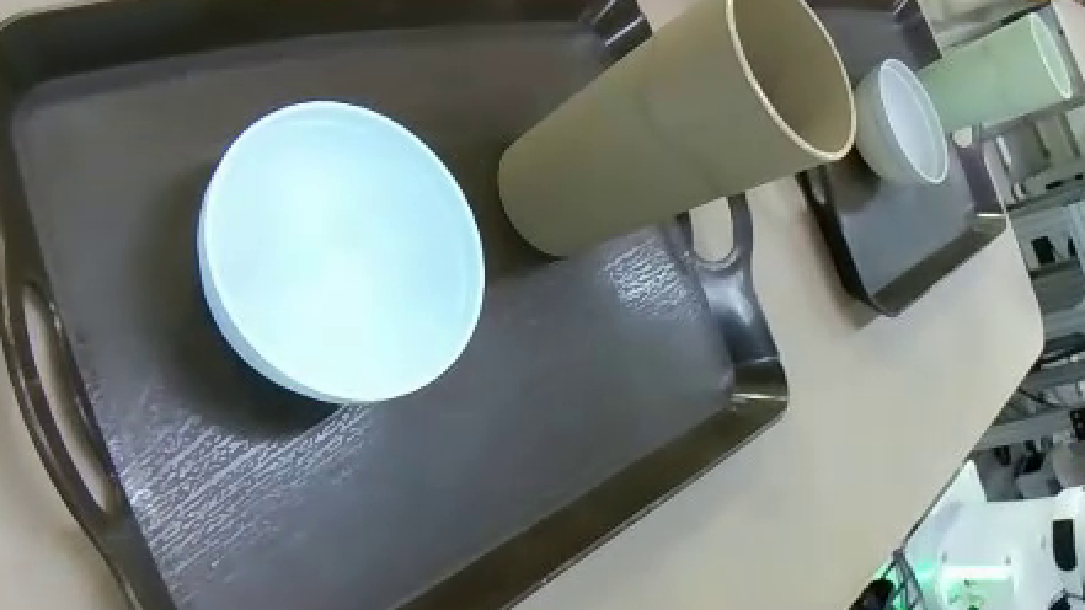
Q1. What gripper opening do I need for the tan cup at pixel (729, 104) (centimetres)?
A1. Approximately 7.2 cm

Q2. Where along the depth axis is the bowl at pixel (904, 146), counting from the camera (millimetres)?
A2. Approximately 680 mm

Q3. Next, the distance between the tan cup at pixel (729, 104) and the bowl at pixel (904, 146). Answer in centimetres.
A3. Approximately 40.4 cm

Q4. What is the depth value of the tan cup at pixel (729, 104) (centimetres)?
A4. Approximately 32.5 cm

